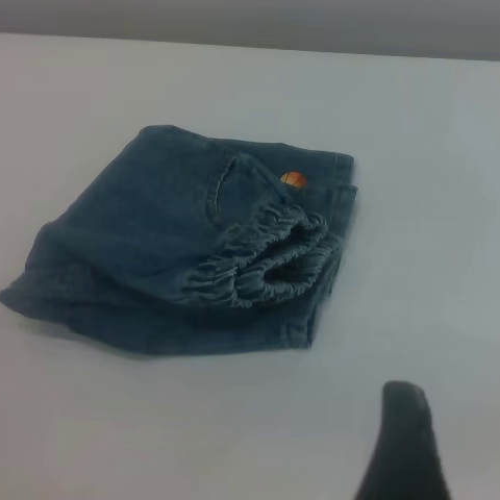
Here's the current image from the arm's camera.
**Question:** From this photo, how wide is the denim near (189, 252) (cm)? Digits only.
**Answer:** 26.0

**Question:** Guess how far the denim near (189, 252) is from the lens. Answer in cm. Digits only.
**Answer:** 51.5

